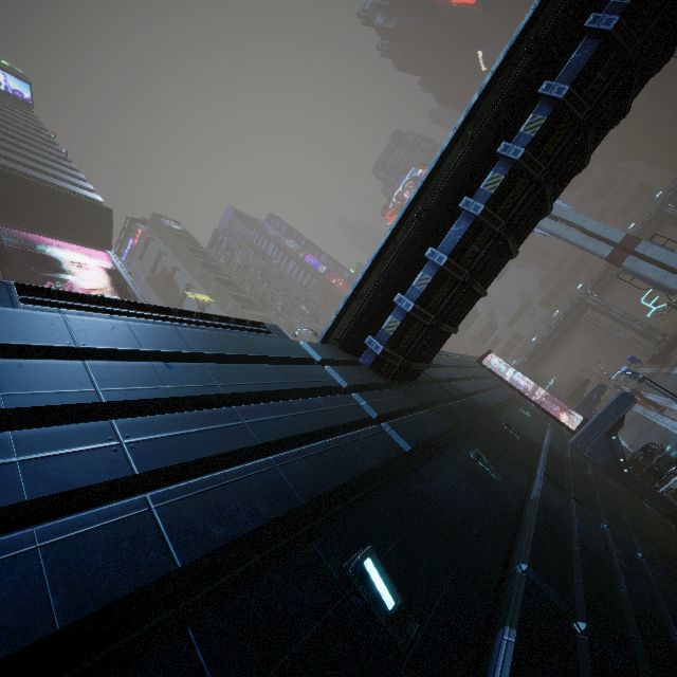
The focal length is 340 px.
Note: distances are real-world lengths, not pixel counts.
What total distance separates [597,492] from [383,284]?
1109cm

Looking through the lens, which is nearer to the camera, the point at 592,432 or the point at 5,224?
the point at 592,432

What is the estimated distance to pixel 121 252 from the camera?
7275 cm

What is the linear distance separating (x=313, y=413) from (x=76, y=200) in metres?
37.0

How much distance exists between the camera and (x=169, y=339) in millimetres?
5152

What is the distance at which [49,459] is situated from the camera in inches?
108

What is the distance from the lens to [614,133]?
7956cm

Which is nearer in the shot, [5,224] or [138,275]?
[5,224]

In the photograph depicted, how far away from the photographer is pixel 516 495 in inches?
322

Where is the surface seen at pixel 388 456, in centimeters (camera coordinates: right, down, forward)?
(87, 204, 587)

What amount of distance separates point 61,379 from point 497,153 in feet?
29.2

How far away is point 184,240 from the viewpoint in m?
68.5

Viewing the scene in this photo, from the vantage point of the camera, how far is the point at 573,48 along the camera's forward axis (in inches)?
284

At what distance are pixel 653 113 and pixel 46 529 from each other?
101 metres

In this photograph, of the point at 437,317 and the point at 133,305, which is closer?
the point at 133,305

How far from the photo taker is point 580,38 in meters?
7.16

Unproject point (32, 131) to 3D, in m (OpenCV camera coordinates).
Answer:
(-36.98, -24.97, 40.88)

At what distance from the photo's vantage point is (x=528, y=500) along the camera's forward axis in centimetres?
859

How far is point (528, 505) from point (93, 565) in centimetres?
896

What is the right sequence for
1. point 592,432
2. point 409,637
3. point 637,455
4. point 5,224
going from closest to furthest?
point 409,637 < point 592,432 < point 637,455 < point 5,224

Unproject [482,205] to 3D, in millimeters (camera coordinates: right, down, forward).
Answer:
(3251, -2989, 7621)

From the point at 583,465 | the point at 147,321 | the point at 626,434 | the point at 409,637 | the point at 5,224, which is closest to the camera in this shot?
the point at 409,637

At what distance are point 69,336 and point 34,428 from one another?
1.49m
